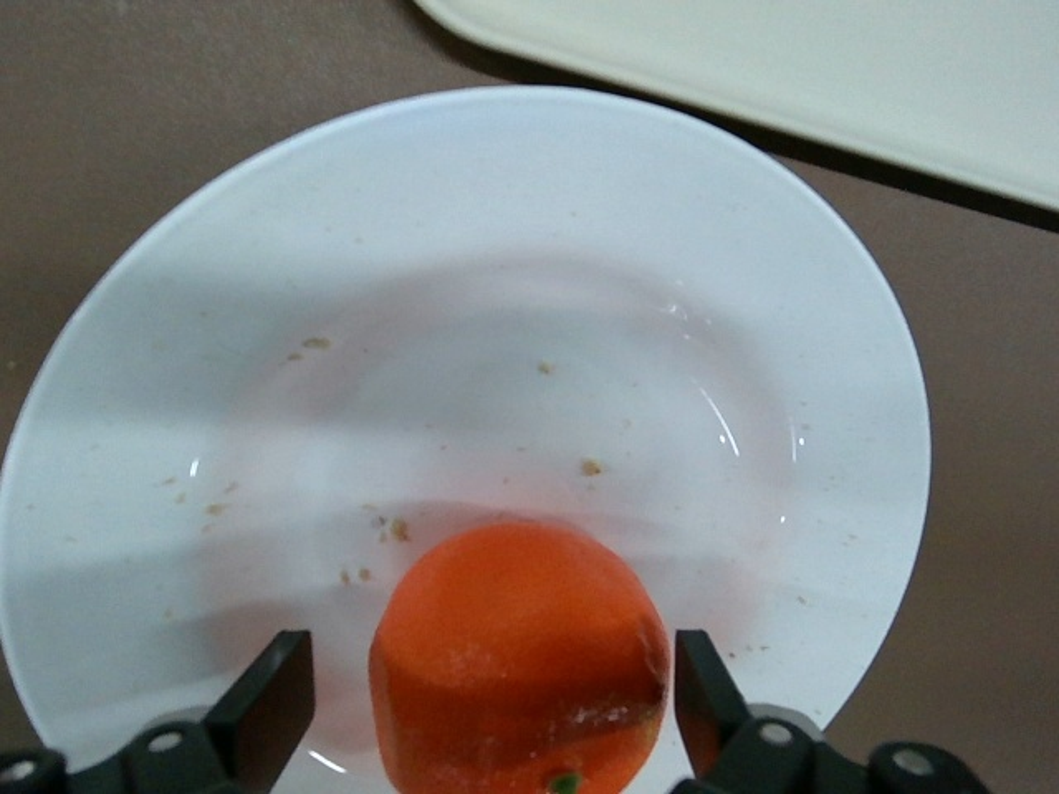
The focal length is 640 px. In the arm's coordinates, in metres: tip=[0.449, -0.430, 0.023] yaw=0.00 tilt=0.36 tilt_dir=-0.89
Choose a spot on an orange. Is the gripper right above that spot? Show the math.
Orange: pixel (517, 654)
Going straight down, the gripper lands at: (494, 646)
Offset right in the picture ≈ 0.001 m
Offset up in the picture ≈ 0.021 m
Picture right, in the arm's axes = (cos(yaw), sin(yaw)) = (cos(0.00), sin(0.00)) = (1.000, 0.000)
Picture up, in the arm's axes = (-sin(yaw), cos(yaw)) = (0.000, 1.000)
Move = offset right × picture right + offset up × picture up = 0.001 × (1.000, 0.000) + 0.021 × (0.000, 1.000) = (0.001, 0.021) m
Target = tip + move = (0.449, -0.430) + (0.001, 0.021) = (0.450, -0.409) m
Length of the move = √(0.001² + 0.021²) = 0.021 m
Lined up (within 0.02 m)? 0.021 ≥ 0.02, so no
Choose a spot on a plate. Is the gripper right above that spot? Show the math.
Plate: pixel (498, 280)
Going straight down, the gripper lands at: (494, 646)
Offset right in the picture ≈ 0.010 m
Offset up in the picture ≈ 0.089 m
Picture right, in the arm's axes = (cos(yaw), sin(yaw)) = (cos(0.00), sin(0.00)) = (1.000, 0.000)
Picture up, in the arm's axes = (-sin(yaw), cos(yaw)) = (0.000, 1.000)
Move = offset right × picture right + offset up × picture up = 0.010 × (1.000, 0.000) + 0.089 × (0.000, 1.000) = (0.010, 0.089) m
Target = tip + move = (0.449, -0.430) + (0.010, 0.089) = (0.459, -0.341) m
Length of the move = √(0.010² + 0.089²) = 0.090 m
Lined up (within 0.02 m)? 0.090 ≥ 0.02, so no
